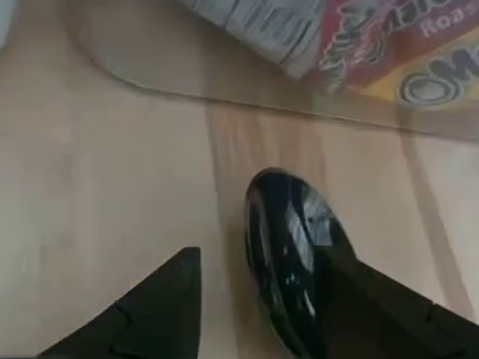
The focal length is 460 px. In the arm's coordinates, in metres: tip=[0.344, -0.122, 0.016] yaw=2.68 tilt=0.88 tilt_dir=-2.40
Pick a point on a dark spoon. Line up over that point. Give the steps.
Dark spoon: pixel (283, 268)
Going straight down, the gripper lands at: (246, 277)
Offset right in the image ≈ 0.007 m
Offset up in the image ≈ 0.001 m
Image right, in the arm's axes = (cos(yaw), sin(yaw)) = (cos(2.68), sin(2.68)) = (-0.895, 0.445)
Image up, in the arm's axes = (-sin(yaw), cos(yaw)) = (-0.445, -0.895)
Move = offset right × image right + offset up × image up = 0.007 × (-0.895, 0.445) + 0.001 × (-0.445, -0.895) = (-0.007, 0.002) m
Target = tip + move = (0.344, -0.122) + (-0.007, 0.002) = (0.337, -0.120) m
Distance to move = √((-0.007)² + 0.002²) = 0.007 m
Lined up before the move (within 0.02 m)? 0.007 < 0.02, so yes
